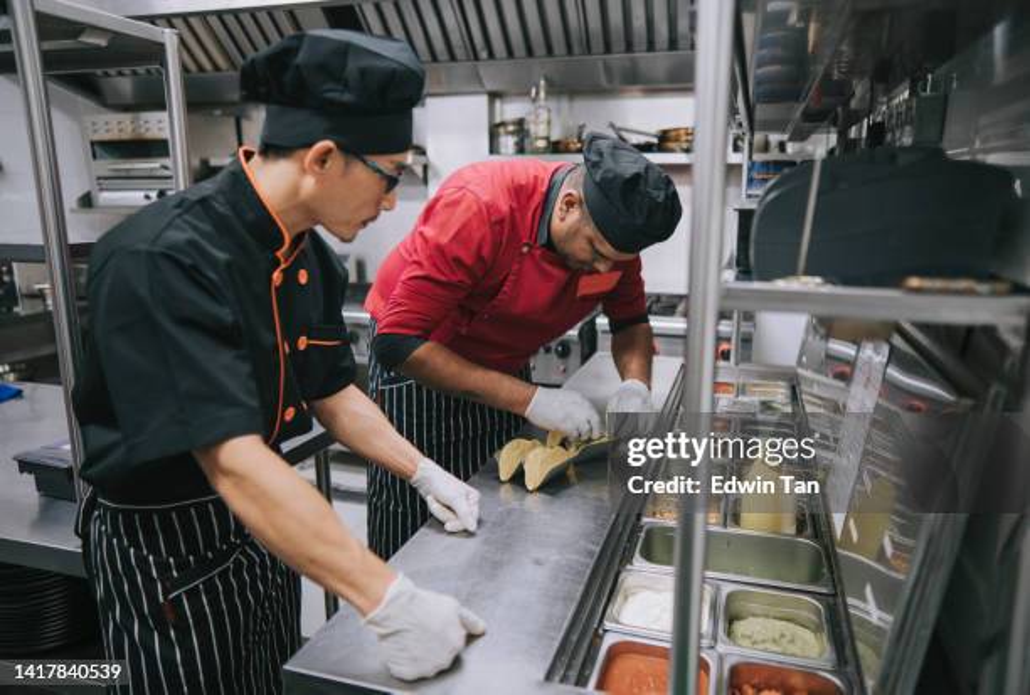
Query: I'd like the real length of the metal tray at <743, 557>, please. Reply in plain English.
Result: around 0.34 meters
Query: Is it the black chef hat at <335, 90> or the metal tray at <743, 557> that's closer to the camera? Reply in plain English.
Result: That's the black chef hat.
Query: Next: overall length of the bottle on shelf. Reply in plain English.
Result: 0.28 meters.
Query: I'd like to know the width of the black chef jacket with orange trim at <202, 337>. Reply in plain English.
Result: Just about 0.46 meters.
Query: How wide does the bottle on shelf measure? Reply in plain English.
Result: Best guess: 0.08 meters.
